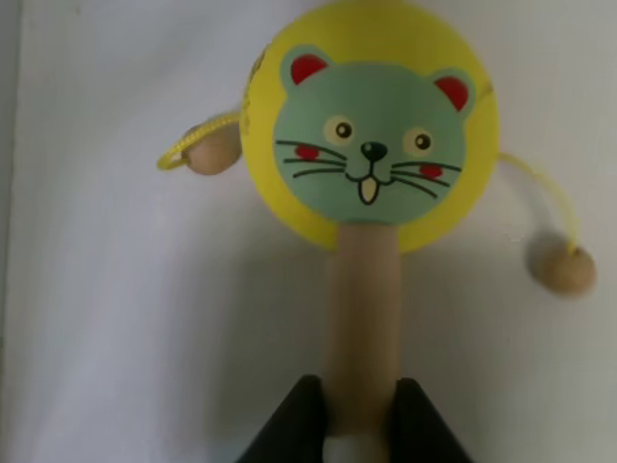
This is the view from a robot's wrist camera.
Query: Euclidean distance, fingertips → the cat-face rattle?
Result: ~5.7cm
